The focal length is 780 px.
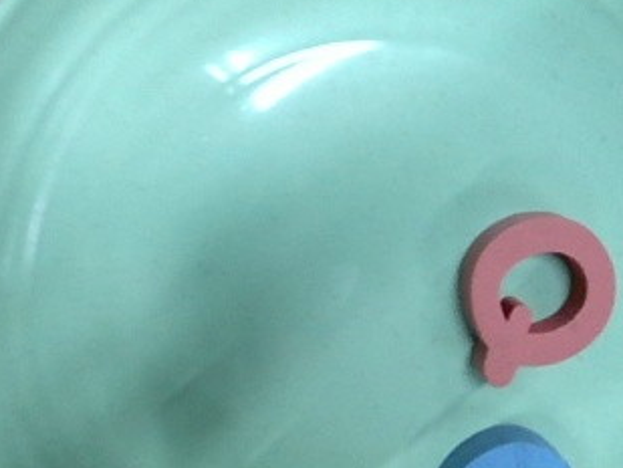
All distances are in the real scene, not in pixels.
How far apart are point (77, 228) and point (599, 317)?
0.113m

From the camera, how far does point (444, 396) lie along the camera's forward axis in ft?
0.589

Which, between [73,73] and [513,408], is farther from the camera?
[513,408]

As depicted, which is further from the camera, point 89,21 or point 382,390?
point 382,390

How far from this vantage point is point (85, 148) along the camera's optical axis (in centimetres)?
15.8

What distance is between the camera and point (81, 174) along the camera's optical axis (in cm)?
15.9

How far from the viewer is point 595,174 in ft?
0.570

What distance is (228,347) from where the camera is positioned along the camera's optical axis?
0.171 metres

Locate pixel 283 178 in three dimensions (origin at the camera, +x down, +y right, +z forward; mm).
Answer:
(-12, -6, 166)

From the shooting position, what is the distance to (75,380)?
0.544 ft

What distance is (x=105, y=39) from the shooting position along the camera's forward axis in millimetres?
151

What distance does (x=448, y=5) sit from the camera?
0.535ft

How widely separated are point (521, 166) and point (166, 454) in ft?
0.329

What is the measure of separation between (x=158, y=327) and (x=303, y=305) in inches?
1.26

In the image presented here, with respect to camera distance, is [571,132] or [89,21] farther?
[571,132]

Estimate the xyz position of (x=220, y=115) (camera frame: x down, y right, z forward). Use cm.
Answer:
(-2.4, -1.9, 16.2)

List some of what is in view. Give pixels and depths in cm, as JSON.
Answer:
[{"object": "pale green plate", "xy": [99, 267], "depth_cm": 16.3}]

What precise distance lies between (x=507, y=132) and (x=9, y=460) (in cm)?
12.6
